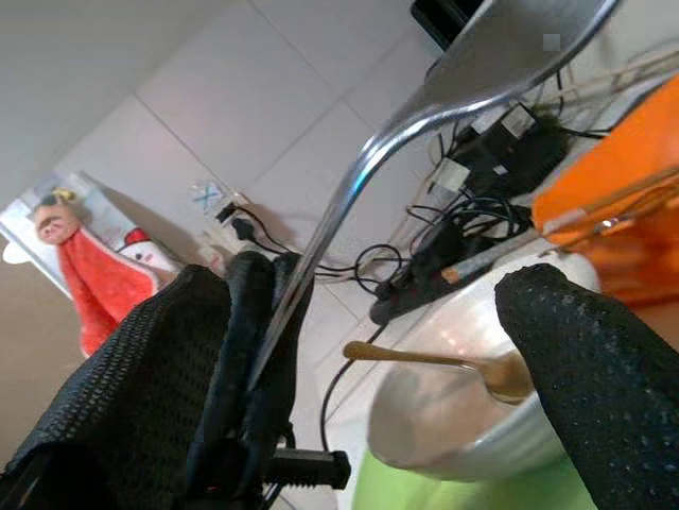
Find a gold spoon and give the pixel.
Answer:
[446, 356]

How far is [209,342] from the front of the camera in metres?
0.086

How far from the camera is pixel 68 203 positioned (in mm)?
766

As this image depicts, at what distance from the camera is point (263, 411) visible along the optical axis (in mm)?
112

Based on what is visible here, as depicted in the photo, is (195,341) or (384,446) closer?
(195,341)

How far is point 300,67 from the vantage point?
0.832 m

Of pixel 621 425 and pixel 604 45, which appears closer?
pixel 621 425

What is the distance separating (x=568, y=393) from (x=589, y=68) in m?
0.605

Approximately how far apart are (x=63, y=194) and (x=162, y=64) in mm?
304

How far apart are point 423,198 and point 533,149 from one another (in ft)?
0.769

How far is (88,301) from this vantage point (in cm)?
74.7

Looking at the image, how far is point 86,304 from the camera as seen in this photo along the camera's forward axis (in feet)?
2.447

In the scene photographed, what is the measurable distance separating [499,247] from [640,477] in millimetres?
284

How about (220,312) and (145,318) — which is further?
(220,312)

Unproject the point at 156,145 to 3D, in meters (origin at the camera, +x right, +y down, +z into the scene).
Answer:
(-0.347, -0.200, 0.802)

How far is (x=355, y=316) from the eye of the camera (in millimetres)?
844

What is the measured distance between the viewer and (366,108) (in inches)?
33.24

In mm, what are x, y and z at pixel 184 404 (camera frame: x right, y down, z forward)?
(-27, 26, 72)
